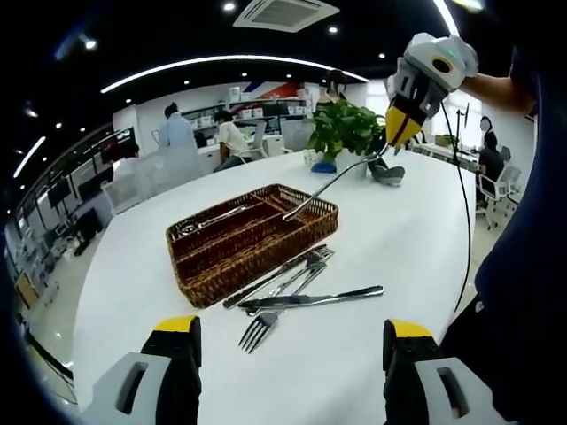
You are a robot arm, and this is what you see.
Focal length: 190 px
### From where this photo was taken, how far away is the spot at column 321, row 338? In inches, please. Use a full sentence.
The camera sees the spot at column 321, row 338 at a depth of 8.4 in.

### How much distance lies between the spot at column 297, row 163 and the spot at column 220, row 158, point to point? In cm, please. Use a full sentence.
As the crow flies, the spot at column 297, row 163 to the spot at column 220, row 158 is 185.2 cm.

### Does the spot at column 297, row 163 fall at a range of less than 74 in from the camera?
Yes.

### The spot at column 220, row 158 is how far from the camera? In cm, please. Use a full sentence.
From the viewpoint of this photo, the spot at column 220, row 158 is 235.1 cm away.

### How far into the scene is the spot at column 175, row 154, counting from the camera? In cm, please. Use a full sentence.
From where the picture was taken, the spot at column 175, row 154 is about 88.8 cm away.

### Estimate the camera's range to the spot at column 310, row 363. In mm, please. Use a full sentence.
The depth of the spot at column 310, row 363 is 185 mm.

